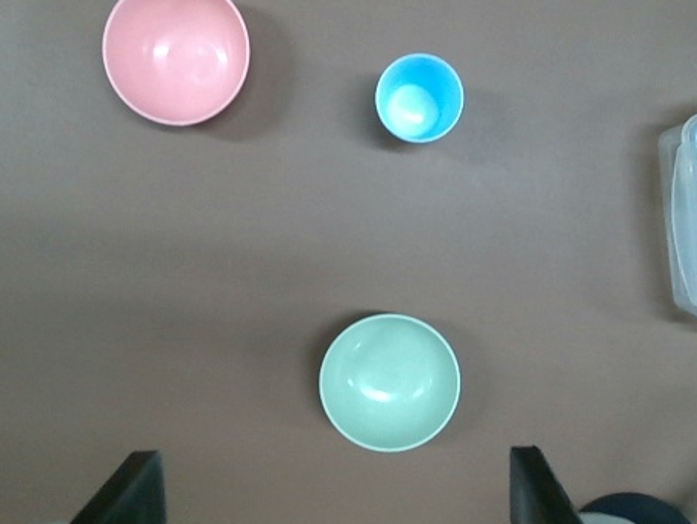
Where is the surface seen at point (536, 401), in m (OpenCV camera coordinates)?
(0.199, 0.147, 0.615)

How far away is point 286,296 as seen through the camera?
613mm

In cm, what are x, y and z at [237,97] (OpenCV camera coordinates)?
(-11.1, -16.5, 59.1)

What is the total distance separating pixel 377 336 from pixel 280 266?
0.402ft

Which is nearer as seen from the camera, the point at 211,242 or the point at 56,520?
the point at 211,242

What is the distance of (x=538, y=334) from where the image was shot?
1.990ft

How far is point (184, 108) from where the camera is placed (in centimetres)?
57.8

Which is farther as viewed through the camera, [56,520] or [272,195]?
[56,520]

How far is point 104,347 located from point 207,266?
0.455 feet

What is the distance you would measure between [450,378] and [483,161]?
221 mm

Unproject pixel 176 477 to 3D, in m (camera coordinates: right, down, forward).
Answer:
(-0.181, 0.229, 0.640)

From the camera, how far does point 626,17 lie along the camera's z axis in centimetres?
56.5

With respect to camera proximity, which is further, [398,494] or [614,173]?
[398,494]

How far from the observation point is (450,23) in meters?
0.574

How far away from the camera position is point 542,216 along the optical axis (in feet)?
1.942

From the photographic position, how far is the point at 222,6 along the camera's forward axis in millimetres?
548

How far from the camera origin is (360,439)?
0.583 metres

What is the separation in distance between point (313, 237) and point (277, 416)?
0.634 feet

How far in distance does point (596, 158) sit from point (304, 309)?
13.23 inches

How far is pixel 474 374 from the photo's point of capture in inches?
24.20

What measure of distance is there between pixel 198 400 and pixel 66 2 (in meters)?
0.425
